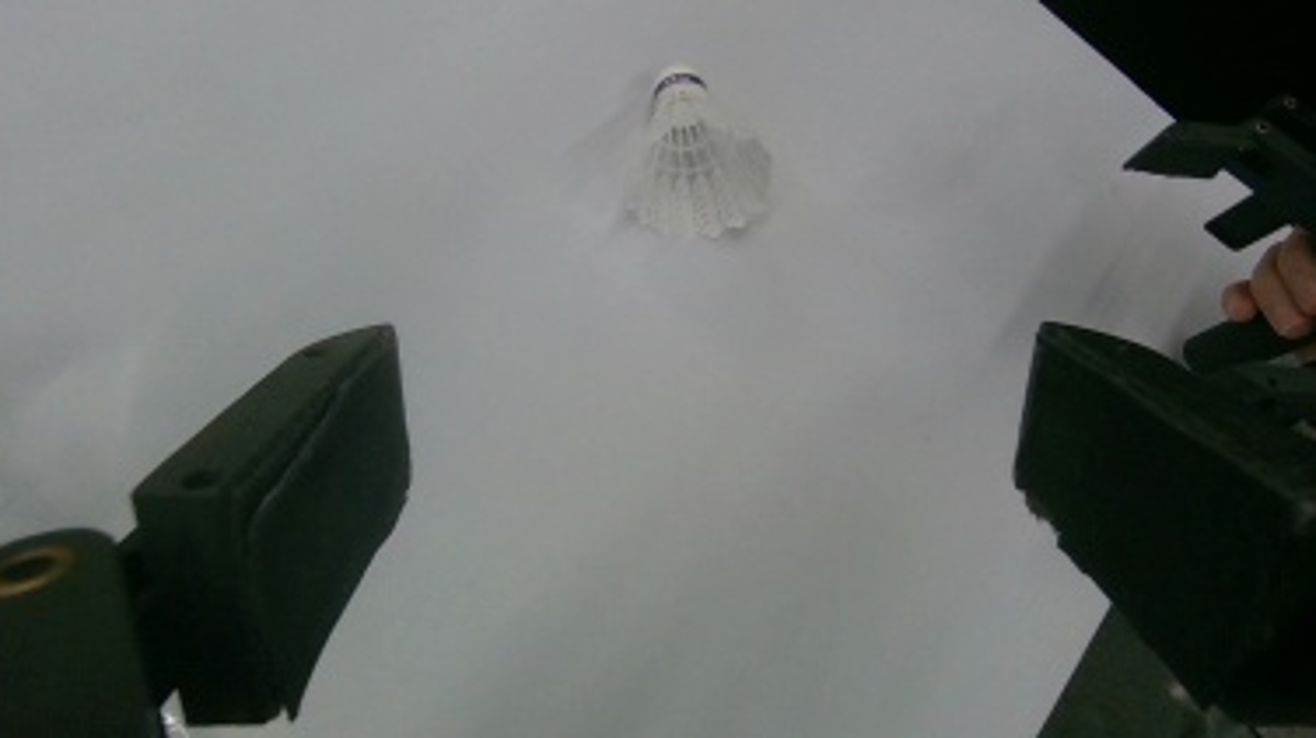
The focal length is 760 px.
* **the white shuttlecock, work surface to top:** 3 cm
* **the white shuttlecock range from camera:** 35 cm
